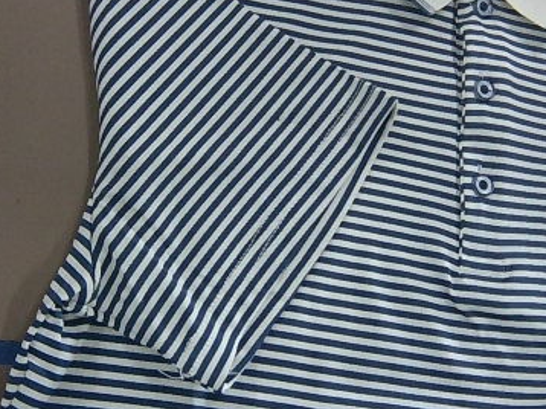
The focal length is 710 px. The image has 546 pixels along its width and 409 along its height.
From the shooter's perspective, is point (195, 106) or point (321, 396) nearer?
point (321, 396)

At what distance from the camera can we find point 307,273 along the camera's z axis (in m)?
0.331

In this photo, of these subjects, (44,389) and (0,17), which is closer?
(44,389)

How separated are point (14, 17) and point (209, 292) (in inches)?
6.33

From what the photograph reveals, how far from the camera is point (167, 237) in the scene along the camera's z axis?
322mm

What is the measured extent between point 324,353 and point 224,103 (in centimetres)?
12.7

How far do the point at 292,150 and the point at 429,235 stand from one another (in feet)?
0.260

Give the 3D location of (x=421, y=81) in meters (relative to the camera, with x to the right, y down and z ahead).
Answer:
(0.077, -0.064, 0.369)

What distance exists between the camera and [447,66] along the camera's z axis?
373mm

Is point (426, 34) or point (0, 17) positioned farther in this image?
point (426, 34)

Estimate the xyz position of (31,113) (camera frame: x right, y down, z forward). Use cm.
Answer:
(-11.3, -4.2, 32.7)

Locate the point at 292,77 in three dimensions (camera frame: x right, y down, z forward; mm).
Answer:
(9, -64, 352)

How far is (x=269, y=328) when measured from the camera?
0.319m

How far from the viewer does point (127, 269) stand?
0.310m

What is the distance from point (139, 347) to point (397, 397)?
11.9 centimetres

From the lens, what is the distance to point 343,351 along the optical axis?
12.83 inches

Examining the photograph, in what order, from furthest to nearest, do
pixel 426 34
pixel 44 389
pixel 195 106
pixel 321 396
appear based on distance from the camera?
1. pixel 426 34
2. pixel 195 106
3. pixel 321 396
4. pixel 44 389

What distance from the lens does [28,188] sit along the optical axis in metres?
0.321

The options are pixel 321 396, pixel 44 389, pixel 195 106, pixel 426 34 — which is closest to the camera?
pixel 44 389

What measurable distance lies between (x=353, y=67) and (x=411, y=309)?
125 mm

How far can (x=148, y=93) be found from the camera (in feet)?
1.098

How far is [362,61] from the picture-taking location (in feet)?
1.201

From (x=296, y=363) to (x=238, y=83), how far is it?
0.447 feet
